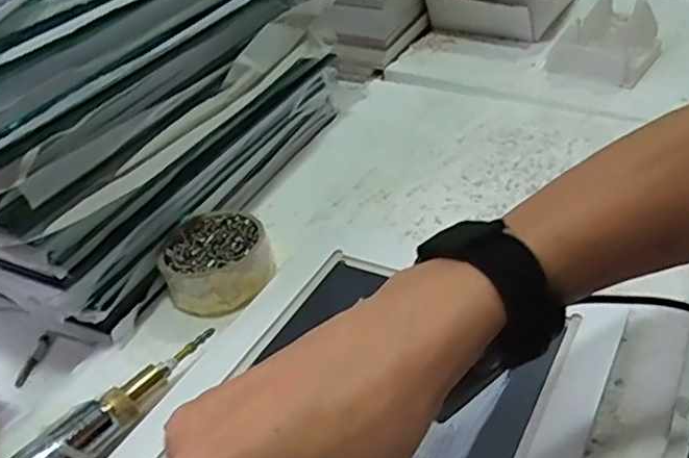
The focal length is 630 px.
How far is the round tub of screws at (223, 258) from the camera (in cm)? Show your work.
Endpoints: (156, 264), (275, 264)
Real span ≈ 9.4 cm
Span in the image = 275 − 156 = 119 px
Distance = focal length × real span / span in the image = 630 × 9.4 / 119 = 49.8 cm
